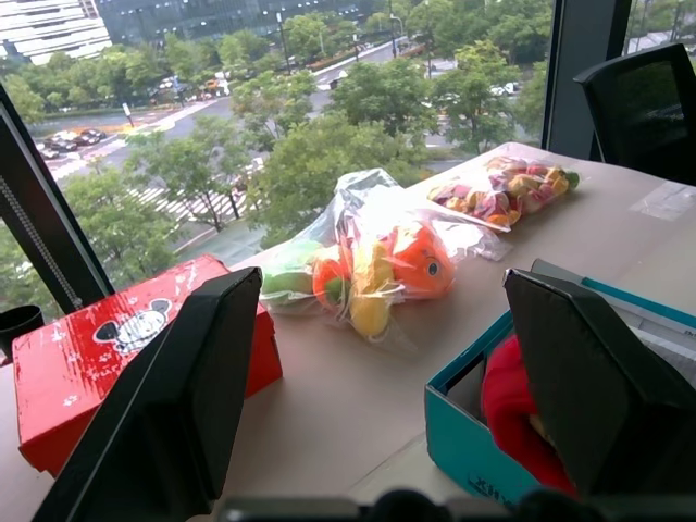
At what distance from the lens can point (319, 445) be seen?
343 mm

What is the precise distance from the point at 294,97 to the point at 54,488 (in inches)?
36.41

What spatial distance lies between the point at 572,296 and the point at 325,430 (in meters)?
0.311

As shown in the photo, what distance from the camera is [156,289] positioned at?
41.2 centimetres

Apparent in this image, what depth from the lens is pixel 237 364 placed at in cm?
8.3

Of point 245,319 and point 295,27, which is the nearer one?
point 245,319

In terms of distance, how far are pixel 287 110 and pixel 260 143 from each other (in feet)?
0.293

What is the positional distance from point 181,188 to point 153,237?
0.112 m

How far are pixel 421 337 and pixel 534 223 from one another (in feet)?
0.919

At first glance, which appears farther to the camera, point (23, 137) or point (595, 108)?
point (595, 108)

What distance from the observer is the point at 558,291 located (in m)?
0.083

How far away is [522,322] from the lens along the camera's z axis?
96mm

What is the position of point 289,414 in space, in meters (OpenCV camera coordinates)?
(-0.051, 0.132, 0.373)

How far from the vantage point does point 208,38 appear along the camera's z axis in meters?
0.790

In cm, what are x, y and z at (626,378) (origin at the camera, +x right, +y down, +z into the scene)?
(4.2, 1.7, 6.3)

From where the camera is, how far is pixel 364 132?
1011 millimetres

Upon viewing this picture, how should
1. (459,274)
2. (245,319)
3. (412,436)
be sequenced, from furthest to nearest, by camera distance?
(459,274)
(412,436)
(245,319)

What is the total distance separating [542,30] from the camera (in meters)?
1.160

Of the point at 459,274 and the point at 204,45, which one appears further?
the point at 204,45

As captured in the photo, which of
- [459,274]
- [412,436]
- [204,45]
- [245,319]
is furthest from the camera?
[204,45]

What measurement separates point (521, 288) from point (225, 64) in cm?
86.2

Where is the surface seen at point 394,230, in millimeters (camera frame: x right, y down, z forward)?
(52, -38, 484)

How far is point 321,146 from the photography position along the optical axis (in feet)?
3.117
